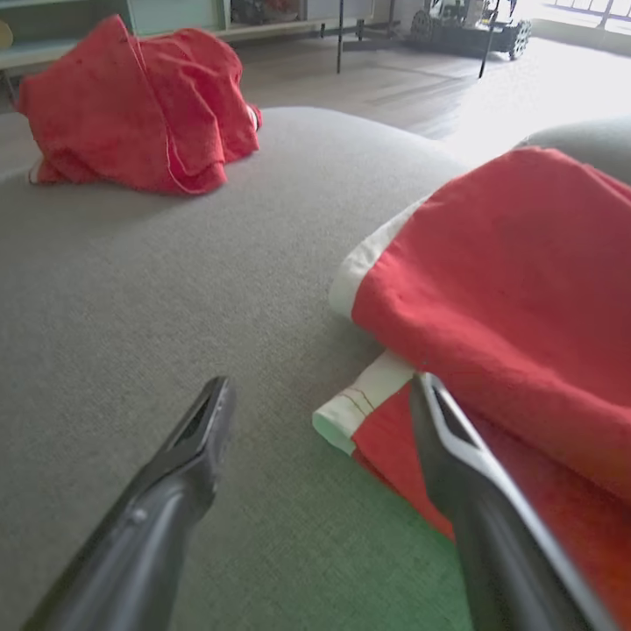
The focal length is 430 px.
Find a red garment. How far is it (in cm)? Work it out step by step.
Location: (132, 108)
Edge pixels: (20, 93), (248, 114)
Span in pixels = √((248 − 20)² + (114 − 93)²) = 229 px
Physical span ≈ 16.3 cm
Distance = focal length × physical span / span in pixels = 430 × 16.3 / 229 = 30.6 cm
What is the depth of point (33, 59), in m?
1.579
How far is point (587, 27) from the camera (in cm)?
286.9
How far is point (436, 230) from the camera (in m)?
0.211
